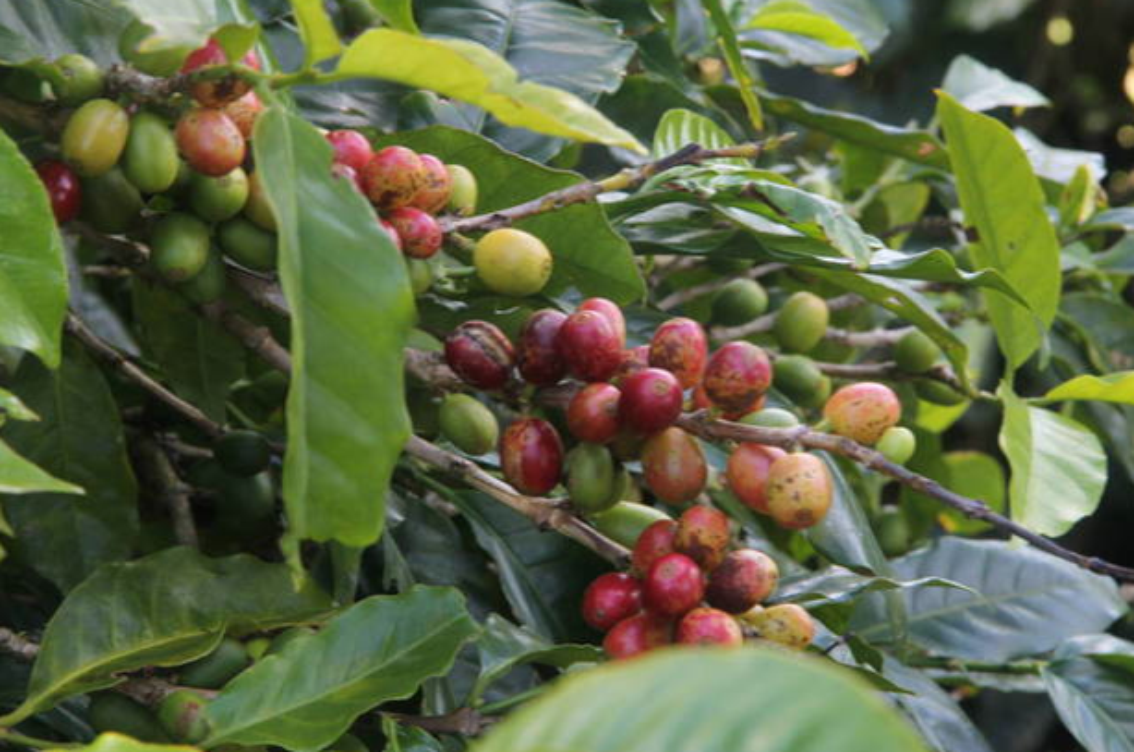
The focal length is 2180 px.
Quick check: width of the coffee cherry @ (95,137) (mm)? My estimate is 12 mm.
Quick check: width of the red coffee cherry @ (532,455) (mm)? My estimate is 13 mm.
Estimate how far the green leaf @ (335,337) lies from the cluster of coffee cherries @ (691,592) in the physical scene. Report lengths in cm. Roughly 10.1 cm.
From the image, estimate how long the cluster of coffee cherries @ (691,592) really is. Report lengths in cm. Estimated 4.8 cm.
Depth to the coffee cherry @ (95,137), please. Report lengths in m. Depth: 0.442 m.
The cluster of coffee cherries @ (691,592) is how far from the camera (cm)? About 45.7 cm.
